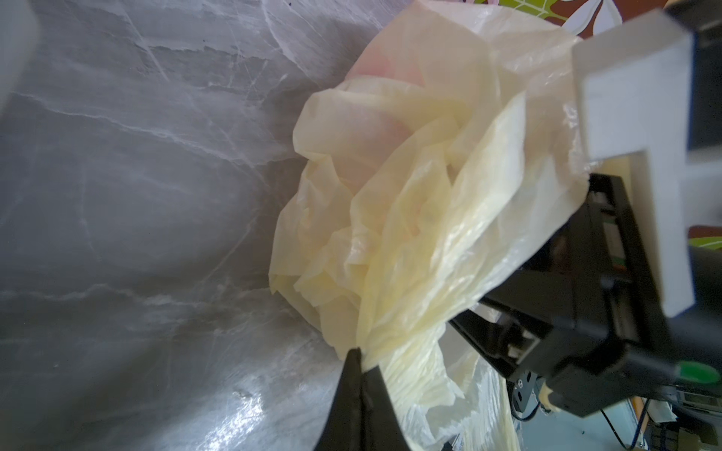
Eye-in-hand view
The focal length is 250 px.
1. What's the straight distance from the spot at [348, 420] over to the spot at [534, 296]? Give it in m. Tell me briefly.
Roughly 0.079 m.
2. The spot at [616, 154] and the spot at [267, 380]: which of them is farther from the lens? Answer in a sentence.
The spot at [267, 380], it's more distant.
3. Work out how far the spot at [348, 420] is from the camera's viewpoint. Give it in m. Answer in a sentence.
That's 0.063 m.
